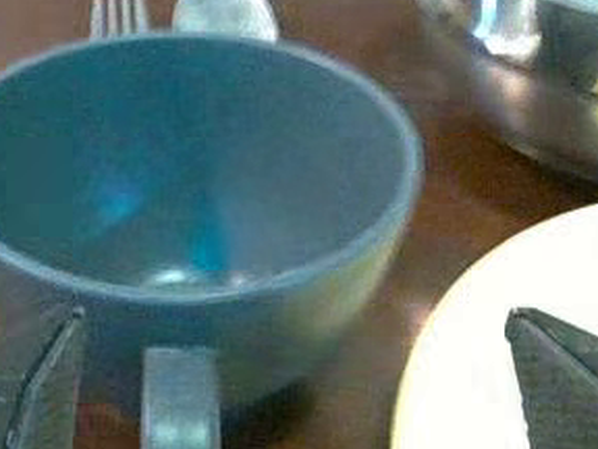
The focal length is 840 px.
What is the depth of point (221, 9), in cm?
31.9
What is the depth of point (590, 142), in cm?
25.3
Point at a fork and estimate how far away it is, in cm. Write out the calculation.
Position in the image: (119, 13)
Opposite edges: (91, 10), (147, 3)
Apparent size = √((147 - 91)² + (10 - 3)²) = 56 px
True size ≈ 2.6 cm
Distance = focal length · true size / apparent size = 840 · 2.6 / 56 = 39.0 cm
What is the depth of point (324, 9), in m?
0.390
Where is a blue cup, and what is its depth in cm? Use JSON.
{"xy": [208, 194], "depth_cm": 24.0}
